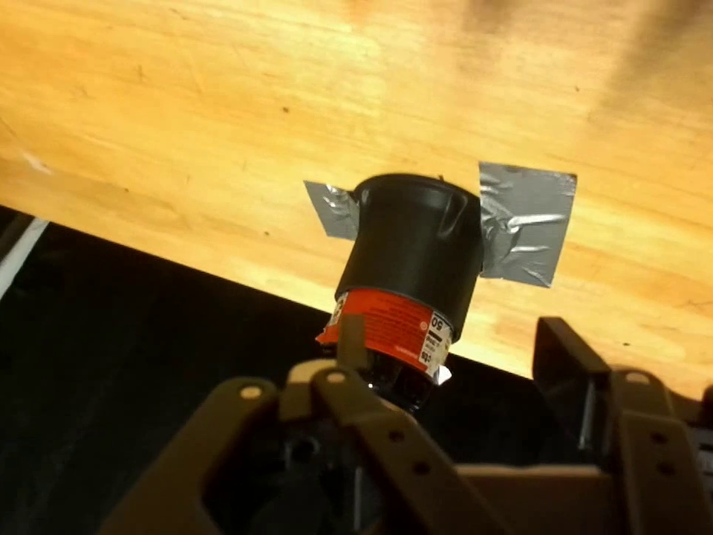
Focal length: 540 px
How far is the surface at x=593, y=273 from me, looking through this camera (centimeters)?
approx. 33.8 cm
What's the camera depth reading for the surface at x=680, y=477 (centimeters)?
approx. 8.5 cm
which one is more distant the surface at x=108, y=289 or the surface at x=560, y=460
the surface at x=108, y=289
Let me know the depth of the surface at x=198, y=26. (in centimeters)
approx. 26.4 cm
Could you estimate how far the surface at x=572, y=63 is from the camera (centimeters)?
approx. 21.1 cm
